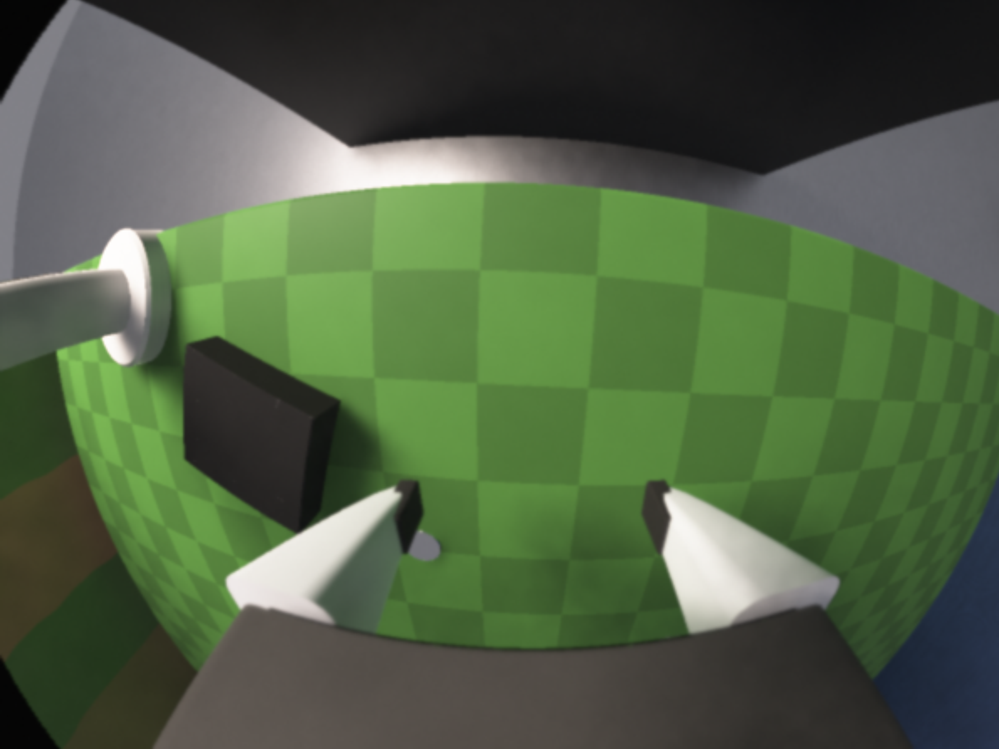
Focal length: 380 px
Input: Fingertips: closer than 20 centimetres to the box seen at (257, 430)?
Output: Yes
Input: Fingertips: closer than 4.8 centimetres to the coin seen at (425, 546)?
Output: No
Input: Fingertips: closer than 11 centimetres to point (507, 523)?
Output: Yes
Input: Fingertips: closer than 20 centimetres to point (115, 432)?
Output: No
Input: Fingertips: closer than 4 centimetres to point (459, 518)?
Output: No
